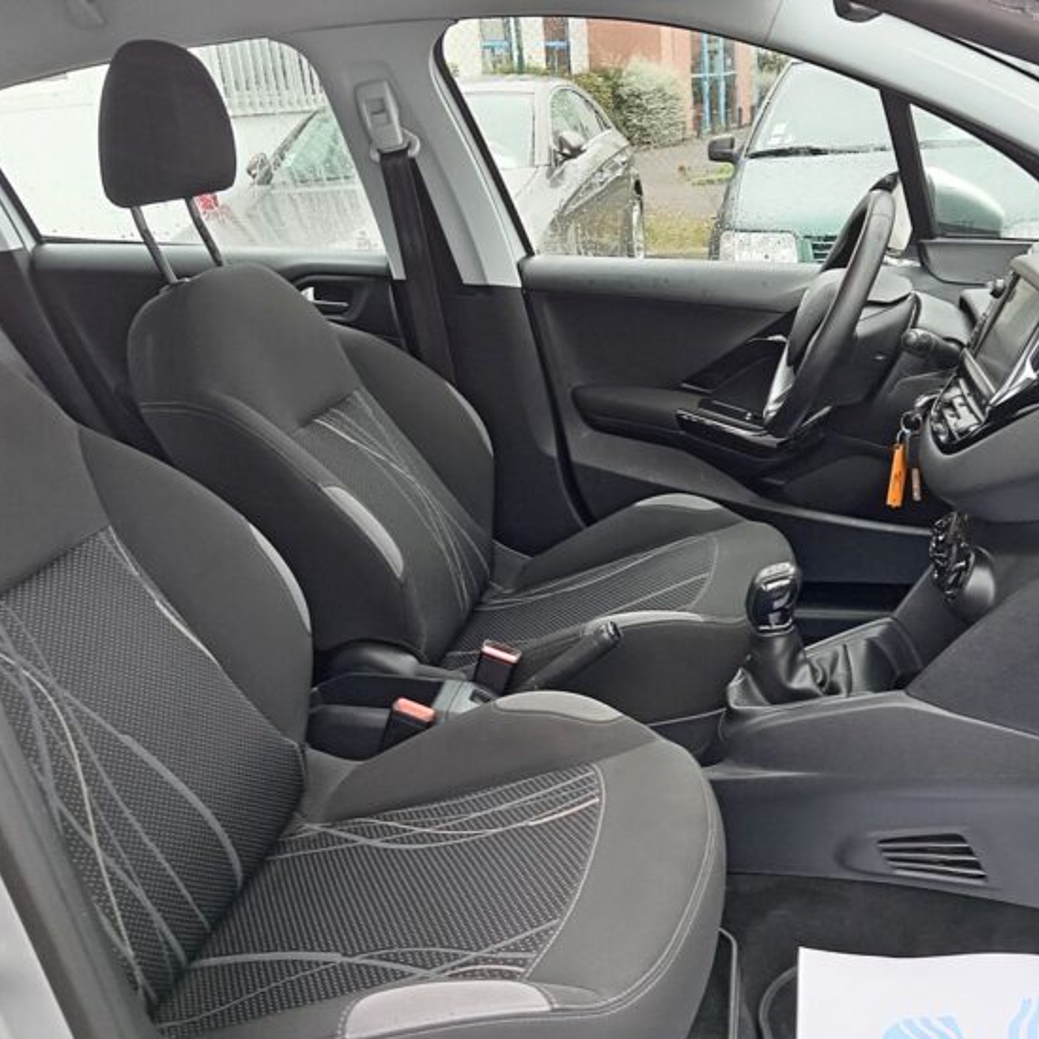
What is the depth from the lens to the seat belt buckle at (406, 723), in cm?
125.8
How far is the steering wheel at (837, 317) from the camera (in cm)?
140.4
